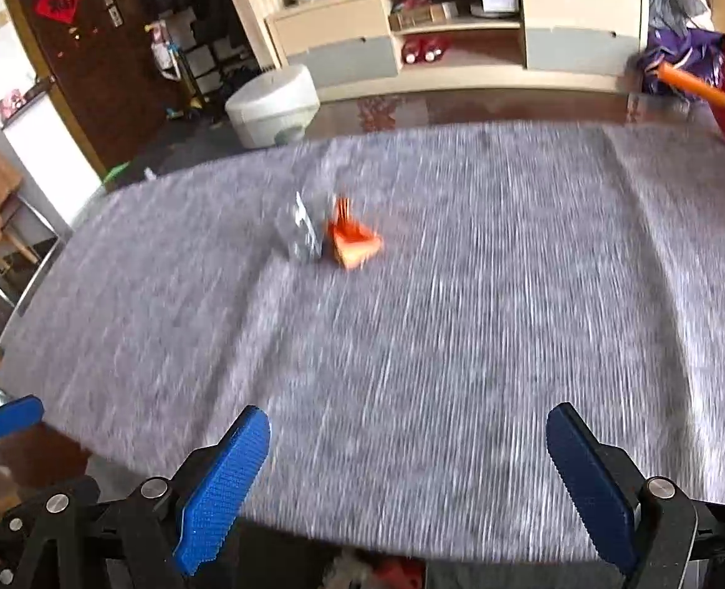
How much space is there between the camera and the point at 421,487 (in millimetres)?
182

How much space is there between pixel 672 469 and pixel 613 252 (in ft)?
0.531

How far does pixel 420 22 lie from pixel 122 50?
71.44 inches

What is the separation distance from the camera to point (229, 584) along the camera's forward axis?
0.468 meters

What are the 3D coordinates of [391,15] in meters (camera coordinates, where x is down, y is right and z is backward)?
(-1.088, 0.081, -1.208)

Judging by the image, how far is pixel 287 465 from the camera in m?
0.209

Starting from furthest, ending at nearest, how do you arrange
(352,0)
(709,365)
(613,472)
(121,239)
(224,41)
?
(224,41), (352,0), (121,239), (709,365), (613,472)

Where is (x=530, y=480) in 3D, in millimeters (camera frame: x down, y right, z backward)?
(96, 84, -166)

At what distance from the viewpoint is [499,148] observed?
0.348m

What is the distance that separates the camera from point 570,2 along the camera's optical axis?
35.96 inches

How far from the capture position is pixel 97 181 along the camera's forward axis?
1.561 meters

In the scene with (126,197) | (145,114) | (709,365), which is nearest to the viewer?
(709,365)

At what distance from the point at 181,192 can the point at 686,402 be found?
0.577 meters

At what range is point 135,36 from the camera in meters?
1.640

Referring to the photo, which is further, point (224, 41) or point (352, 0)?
point (224, 41)

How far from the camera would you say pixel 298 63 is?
4.633 feet

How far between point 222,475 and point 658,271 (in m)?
0.285

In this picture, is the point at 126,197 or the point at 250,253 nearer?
the point at 250,253

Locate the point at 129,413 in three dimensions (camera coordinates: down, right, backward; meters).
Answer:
(0.095, -0.197, -0.266)

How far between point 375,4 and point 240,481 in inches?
62.03

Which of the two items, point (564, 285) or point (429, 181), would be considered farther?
point (429, 181)

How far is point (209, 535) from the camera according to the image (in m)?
0.071

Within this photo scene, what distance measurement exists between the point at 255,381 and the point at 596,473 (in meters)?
0.224
